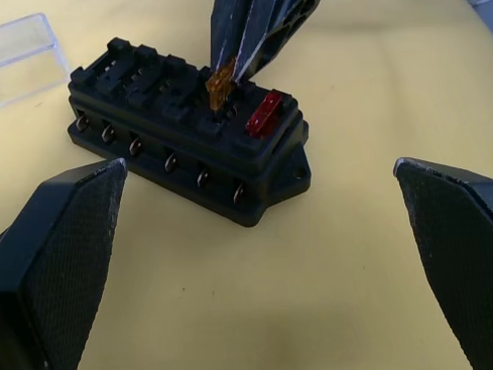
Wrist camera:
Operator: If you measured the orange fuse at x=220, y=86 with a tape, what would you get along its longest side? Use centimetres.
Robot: 1.7
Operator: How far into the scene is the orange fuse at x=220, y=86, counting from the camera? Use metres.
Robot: 0.130
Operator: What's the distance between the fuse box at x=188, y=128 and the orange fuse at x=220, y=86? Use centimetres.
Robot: 2.1
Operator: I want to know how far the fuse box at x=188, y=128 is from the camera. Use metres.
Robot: 0.140
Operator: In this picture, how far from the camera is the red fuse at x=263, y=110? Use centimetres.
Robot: 13.4
